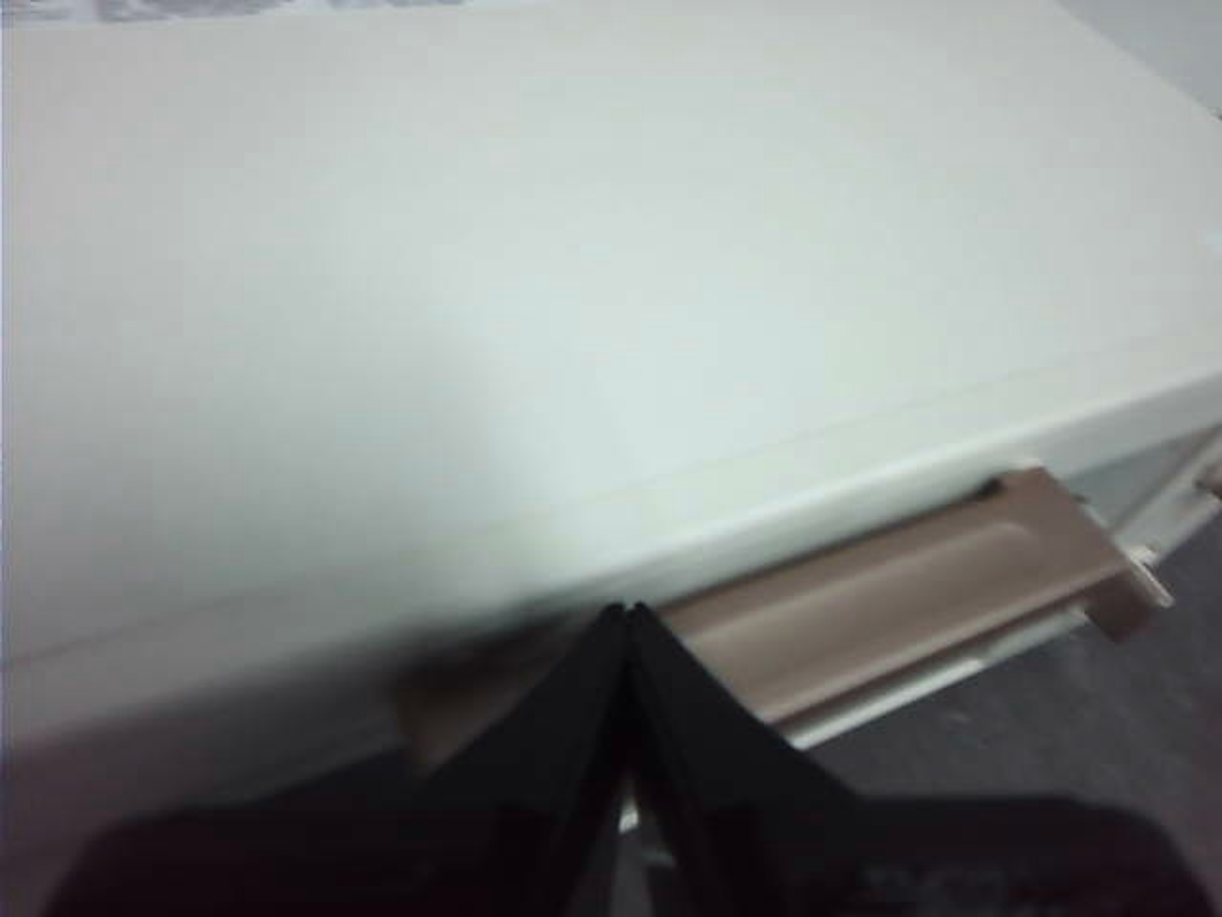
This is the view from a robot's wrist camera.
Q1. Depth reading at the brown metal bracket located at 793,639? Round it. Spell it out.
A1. fourteen centimetres

